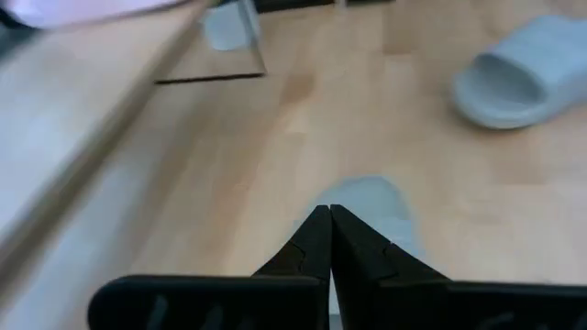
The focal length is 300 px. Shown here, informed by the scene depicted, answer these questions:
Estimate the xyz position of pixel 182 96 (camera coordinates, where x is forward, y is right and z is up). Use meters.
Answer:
(0.483, -0.186, 0.117)

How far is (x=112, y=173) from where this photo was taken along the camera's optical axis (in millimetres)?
392

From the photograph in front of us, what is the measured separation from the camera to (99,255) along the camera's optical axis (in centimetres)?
31.1

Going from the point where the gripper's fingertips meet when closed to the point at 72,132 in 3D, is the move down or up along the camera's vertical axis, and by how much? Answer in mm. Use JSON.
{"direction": "up", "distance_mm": 43}

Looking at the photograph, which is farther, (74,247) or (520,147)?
(74,247)

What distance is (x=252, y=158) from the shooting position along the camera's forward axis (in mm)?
359

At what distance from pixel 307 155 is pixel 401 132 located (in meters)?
0.11

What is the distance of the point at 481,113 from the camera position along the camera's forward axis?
0.30 metres

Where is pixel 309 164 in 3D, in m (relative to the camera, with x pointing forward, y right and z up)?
(0.334, 0.015, 0.004)

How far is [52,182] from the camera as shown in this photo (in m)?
0.17

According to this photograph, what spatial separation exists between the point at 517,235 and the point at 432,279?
0.786 feet

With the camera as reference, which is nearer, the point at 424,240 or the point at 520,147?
the point at 424,240

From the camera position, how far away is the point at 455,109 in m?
0.34

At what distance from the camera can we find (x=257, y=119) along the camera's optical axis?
40.6cm

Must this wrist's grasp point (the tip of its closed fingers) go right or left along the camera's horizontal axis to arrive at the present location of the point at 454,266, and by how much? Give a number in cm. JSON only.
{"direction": "right", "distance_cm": 11.5}

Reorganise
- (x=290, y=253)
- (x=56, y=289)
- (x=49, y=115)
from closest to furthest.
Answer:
1. (x=290, y=253)
2. (x=49, y=115)
3. (x=56, y=289)

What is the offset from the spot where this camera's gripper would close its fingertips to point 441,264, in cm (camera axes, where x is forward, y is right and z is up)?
(12.6, 10.6, -5.8)

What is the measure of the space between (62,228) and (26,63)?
0.601 ft

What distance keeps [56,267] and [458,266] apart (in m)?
0.39

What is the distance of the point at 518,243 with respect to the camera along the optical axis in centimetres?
23.4

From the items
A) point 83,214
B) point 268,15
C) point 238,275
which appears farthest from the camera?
point 268,15

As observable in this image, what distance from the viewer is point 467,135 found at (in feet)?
1.03

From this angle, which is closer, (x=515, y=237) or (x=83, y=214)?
(x=515, y=237)

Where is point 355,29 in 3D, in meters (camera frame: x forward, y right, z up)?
(0.512, 0.103, 0.240)

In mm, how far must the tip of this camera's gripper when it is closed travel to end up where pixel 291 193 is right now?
203

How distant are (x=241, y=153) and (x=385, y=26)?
34.0cm

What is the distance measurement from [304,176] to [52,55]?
278mm
